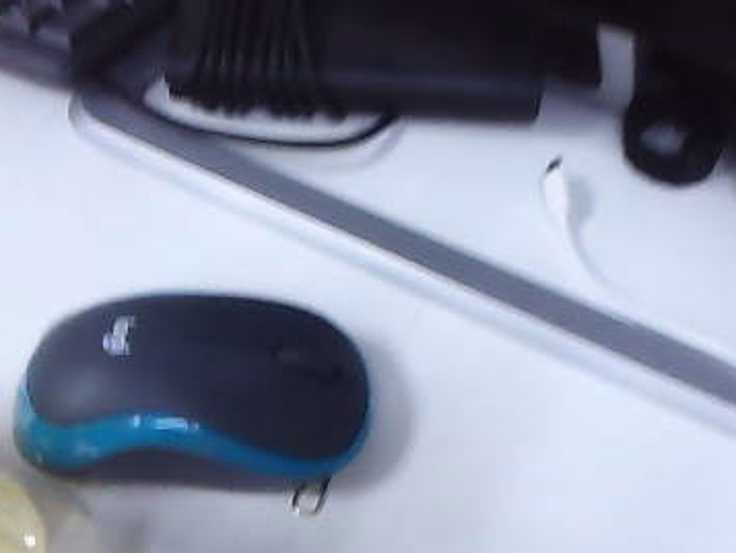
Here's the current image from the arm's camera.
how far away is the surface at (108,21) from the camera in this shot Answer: 0.377 meters, roughly.
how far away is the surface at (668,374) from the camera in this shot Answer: 0.282 meters, roughly.
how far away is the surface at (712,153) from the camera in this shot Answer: 0.353 meters, roughly.
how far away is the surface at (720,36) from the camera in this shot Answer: 0.260 meters, roughly.
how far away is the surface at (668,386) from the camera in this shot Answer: 0.280 meters, roughly.
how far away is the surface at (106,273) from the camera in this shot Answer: 0.320 meters, roughly.
